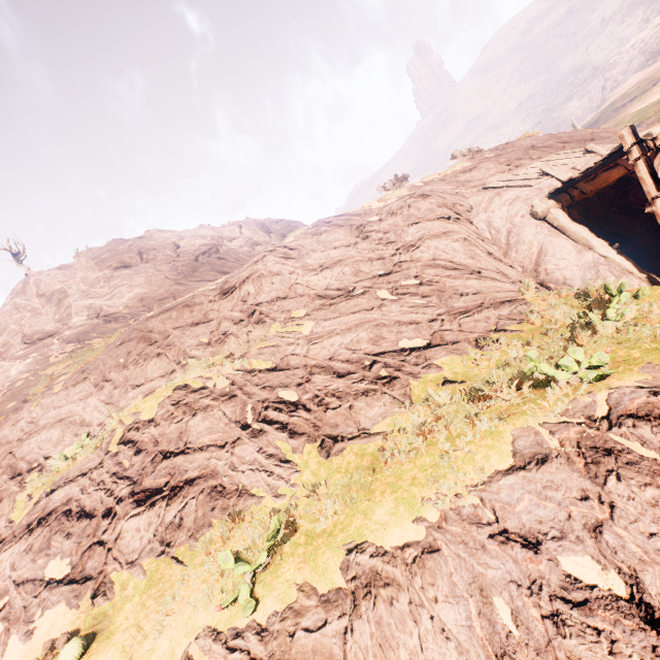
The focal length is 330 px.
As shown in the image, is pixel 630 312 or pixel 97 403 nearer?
pixel 630 312

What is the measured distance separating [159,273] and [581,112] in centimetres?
9961

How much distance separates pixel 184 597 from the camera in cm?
359

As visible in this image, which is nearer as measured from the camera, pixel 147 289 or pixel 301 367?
pixel 301 367

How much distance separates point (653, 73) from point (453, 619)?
8975 cm

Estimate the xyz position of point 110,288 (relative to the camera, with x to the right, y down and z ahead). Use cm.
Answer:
(-1797, -343, 2706)

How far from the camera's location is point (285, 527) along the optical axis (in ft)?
12.7

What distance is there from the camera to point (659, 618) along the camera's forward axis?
7.48 ft

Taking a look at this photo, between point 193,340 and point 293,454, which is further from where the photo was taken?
point 193,340

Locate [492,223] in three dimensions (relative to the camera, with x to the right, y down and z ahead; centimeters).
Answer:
(473, -311, 961)

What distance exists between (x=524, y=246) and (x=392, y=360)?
5600mm

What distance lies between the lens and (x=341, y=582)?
9.68ft

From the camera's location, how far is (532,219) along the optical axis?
30.2 ft

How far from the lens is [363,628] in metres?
2.67

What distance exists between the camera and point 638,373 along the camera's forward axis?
3.37 metres

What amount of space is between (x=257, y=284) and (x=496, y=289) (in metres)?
6.98

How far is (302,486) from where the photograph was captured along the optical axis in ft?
15.2

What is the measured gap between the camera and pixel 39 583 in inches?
192

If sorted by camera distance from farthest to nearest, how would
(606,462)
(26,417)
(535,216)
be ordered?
(26,417), (535,216), (606,462)

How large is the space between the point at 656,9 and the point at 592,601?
128 m

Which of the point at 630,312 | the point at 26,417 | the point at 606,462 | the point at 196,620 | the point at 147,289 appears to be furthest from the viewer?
the point at 147,289

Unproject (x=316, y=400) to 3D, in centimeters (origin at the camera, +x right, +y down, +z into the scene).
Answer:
(-25, 127, 593)

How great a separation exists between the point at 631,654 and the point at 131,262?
35.1 m
